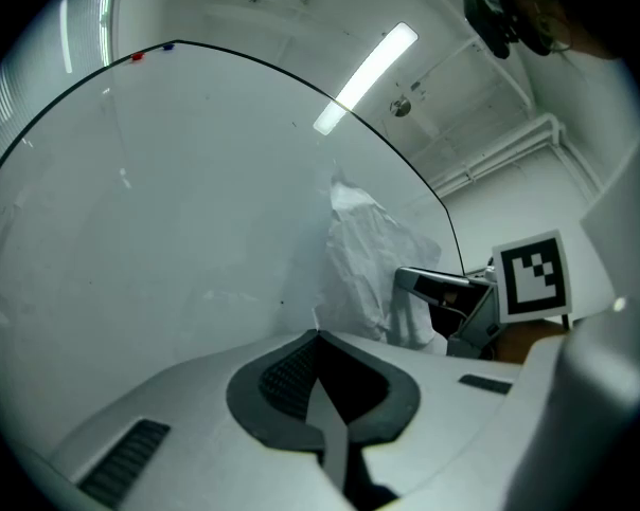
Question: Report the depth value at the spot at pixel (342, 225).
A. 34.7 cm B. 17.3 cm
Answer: B. 17.3 cm

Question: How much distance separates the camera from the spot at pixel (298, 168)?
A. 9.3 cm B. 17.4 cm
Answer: B. 17.4 cm

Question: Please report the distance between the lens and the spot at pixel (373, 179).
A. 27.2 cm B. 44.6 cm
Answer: A. 27.2 cm

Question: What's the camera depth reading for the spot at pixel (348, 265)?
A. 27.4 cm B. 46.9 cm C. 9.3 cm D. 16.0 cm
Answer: D. 16.0 cm

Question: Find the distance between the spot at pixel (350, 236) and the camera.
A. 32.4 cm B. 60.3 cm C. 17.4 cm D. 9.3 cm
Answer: C. 17.4 cm

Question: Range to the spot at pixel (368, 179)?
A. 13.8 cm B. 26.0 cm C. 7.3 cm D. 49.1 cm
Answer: B. 26.0 cm

